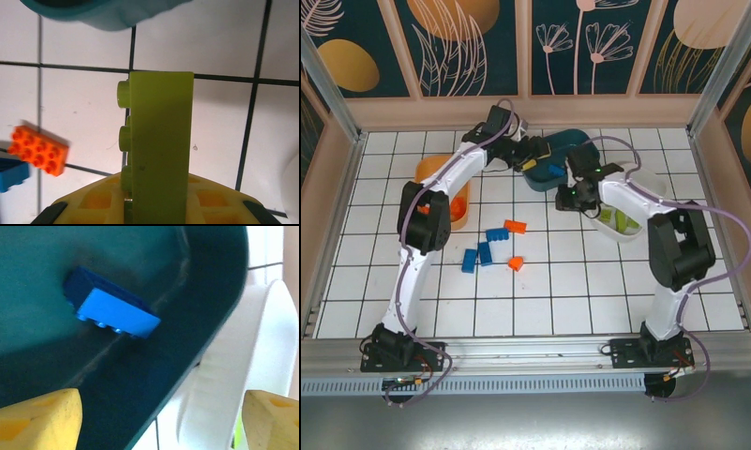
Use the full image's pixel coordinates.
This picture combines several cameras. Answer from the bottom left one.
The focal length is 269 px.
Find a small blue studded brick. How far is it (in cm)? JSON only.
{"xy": [115, 306], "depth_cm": 16.8}
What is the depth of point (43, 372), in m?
0.169
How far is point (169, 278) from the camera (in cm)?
25.6
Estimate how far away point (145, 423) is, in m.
0.155
